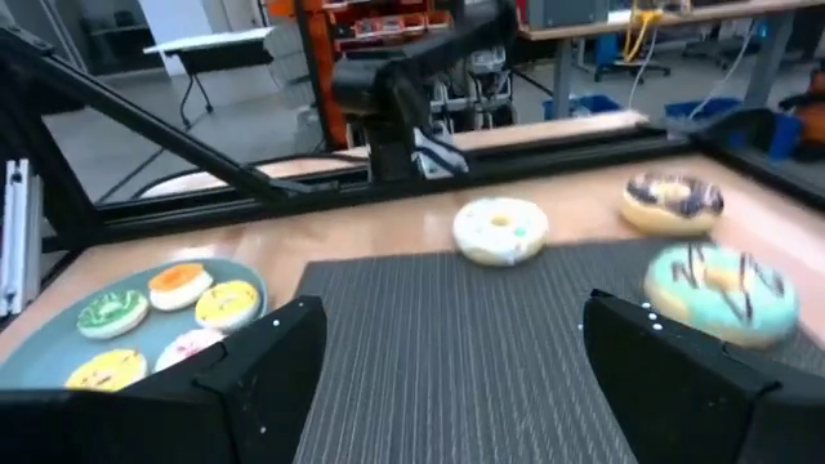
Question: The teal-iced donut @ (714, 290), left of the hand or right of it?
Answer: right

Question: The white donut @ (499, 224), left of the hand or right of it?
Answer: right

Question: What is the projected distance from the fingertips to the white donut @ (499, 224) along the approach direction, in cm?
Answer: 24.4 cm

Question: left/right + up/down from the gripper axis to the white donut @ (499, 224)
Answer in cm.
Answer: right: 6.2 cm; down: 6.3 cm

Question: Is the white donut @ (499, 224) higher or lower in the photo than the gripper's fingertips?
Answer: higher

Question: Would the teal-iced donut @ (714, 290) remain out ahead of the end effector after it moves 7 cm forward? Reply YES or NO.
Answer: YES

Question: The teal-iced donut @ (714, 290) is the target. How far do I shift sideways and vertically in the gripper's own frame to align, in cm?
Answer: right: 17.6 cm; down: 6.7 cm

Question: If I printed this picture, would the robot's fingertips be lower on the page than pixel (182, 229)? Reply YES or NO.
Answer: YES

